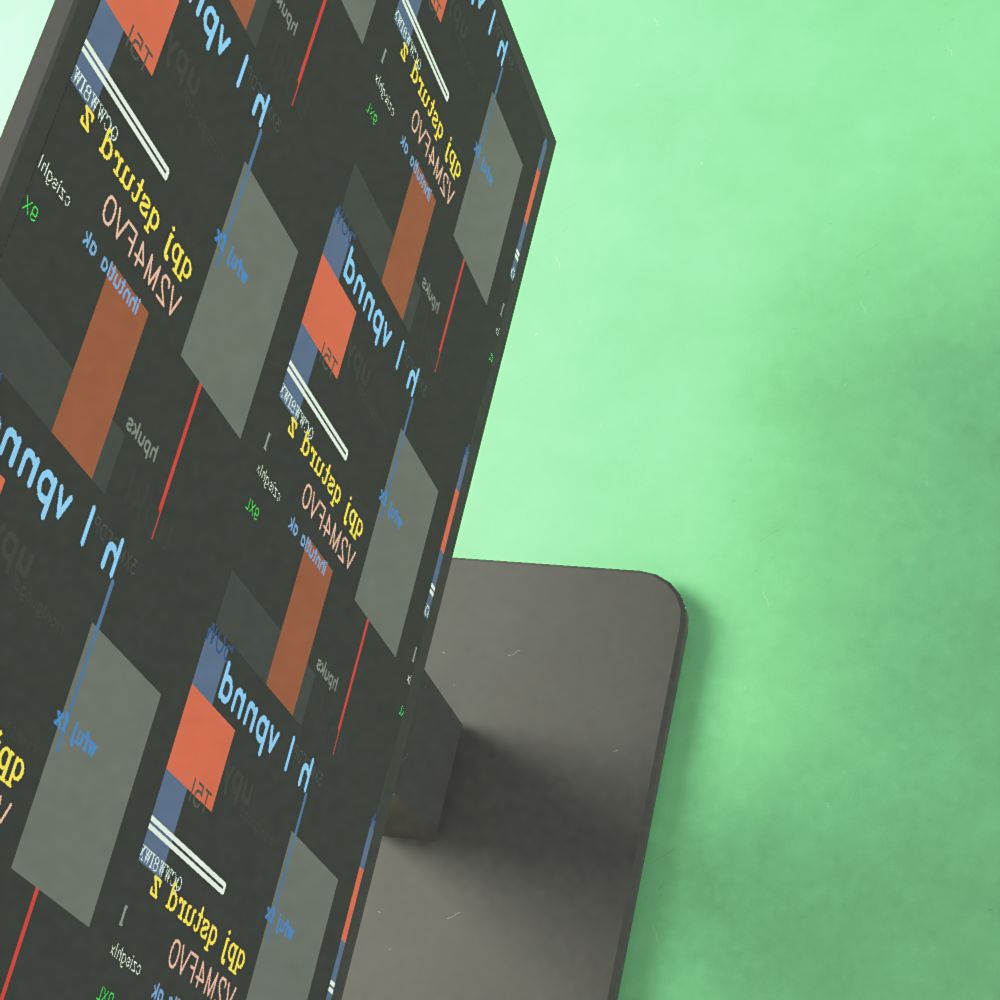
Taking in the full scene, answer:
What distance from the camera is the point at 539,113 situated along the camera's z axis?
96.0cm

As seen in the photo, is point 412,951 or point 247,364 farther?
point 412,951

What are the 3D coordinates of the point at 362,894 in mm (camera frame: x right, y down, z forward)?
(-53, 151, 817)

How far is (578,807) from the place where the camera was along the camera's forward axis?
0.90 metres

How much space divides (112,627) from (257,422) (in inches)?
4.29

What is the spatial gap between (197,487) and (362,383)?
13.2 cm

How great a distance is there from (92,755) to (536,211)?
0.42 metres

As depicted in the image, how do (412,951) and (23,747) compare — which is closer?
(23,747)

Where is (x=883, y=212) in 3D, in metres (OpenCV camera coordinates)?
(0.184, -0.138, 1.027)

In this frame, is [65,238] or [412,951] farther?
[412,951]

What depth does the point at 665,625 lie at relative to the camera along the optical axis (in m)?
0.94

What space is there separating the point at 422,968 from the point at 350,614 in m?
0.18

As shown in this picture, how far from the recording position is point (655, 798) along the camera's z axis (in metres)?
0.91

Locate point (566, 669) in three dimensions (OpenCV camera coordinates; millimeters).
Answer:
(29, 74, 939)

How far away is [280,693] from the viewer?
0.74m

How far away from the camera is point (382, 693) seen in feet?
2.70

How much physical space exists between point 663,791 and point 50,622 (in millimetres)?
382

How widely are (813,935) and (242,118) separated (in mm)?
404

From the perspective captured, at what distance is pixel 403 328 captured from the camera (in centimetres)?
82.2

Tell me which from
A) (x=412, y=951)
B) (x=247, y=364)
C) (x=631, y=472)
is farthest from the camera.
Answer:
(x=631, y=472)

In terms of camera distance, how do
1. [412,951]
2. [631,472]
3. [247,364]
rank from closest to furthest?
[247,364], [412,951], [631,472]

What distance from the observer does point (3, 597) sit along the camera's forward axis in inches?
22.41

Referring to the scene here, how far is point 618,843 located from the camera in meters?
0.89
